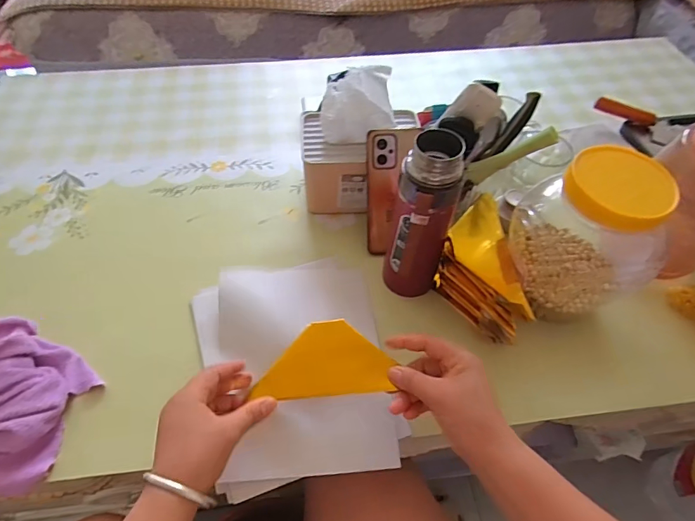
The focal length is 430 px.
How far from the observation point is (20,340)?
0.448m

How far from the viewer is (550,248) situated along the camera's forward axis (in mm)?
540

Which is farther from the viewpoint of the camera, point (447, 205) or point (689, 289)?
point (689, 289)

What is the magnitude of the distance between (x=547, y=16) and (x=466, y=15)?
0.254m

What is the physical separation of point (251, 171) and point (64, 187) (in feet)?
0.954

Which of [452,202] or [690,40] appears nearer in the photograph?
[452,202]

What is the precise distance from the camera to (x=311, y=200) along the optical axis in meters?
0.618

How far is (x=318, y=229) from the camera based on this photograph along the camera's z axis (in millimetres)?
621

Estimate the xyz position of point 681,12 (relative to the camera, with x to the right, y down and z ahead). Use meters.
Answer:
(0.942, -0.700, 1.249)

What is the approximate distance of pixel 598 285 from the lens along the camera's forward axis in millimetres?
515

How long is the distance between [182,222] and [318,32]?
88.6 centimetres

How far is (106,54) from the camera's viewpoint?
1205 mm

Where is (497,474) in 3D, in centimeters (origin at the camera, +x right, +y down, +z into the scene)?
(12.1, 17.3, 35.2)

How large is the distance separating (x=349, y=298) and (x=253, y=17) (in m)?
1.012

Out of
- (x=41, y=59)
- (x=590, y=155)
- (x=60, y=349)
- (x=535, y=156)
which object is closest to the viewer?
(x=590, y=155)

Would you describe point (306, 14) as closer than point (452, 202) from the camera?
No

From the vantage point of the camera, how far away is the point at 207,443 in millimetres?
361

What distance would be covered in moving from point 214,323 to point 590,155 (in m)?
0.442

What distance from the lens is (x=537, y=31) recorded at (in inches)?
52.77

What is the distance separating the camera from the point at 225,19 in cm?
120.0

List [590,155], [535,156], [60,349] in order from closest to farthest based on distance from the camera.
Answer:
[590,155]
[60,349]
[535,156]

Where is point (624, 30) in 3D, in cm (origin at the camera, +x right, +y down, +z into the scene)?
(85.6, -71.1, 136.1)

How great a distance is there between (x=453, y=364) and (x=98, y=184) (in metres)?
0.597
